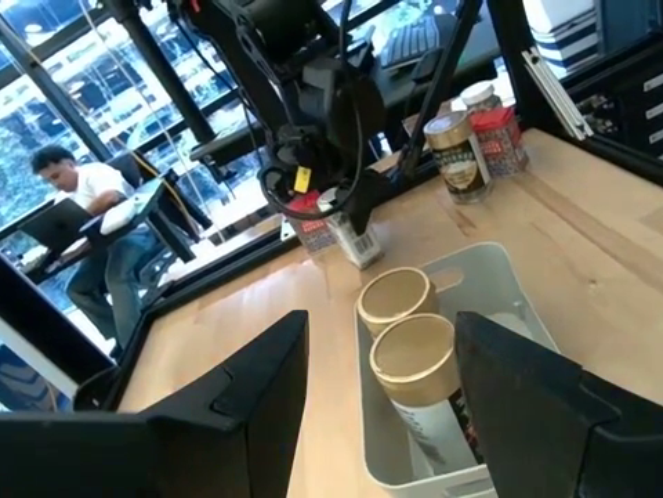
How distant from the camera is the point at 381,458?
0.958 ft

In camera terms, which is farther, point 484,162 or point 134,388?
point 134,388

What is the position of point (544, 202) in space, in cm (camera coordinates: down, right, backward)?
(-5.4, 24.8, -52.1)

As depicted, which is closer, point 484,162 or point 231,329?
point 484,162

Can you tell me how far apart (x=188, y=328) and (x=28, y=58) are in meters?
3.068

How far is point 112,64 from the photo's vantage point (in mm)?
2934

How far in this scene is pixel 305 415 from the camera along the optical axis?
1.423 ft

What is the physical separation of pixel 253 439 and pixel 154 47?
1.121 meters

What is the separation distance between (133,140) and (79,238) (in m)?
1.252

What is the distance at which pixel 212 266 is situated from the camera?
2.649 feet

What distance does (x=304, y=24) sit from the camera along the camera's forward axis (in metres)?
0.428

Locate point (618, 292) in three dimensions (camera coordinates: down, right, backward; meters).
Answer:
(0.037, 0.241, -0.376)

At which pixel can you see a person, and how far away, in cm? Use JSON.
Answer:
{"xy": [75, 187], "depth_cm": 232.9}

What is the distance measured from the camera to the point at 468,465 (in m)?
0.300

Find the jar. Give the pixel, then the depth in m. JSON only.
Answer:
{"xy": [351, 242], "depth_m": 0.595}

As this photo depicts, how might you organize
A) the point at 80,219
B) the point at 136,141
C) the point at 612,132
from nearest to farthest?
the point at 612,132 < the point at 80,219 < the point at 136,141

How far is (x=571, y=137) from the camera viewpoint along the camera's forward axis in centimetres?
61.1

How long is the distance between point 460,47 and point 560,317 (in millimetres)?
411

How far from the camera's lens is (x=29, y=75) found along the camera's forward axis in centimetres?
287.1
